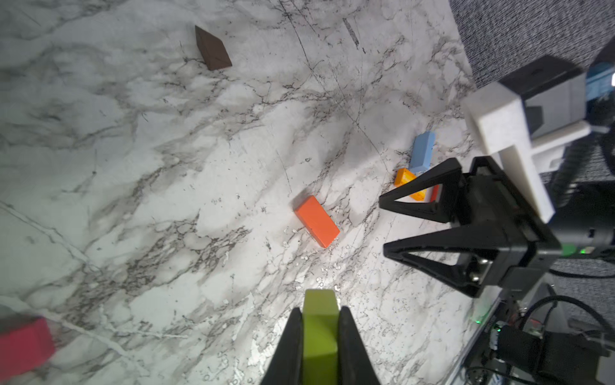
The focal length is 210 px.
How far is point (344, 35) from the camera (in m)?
0.33
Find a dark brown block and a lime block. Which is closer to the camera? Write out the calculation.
Dark brown block: pixel (213, 50), depth ≈ 22.6 cm
Lime block: pixel (319, 329), depth ≈ 7.7 cm
Comparison: 7.7 < 22.6
Closer: lime block
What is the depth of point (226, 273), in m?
0.24
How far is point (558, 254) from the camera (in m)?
0.13
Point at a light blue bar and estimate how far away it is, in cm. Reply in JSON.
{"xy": [422, 151], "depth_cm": 35.3}
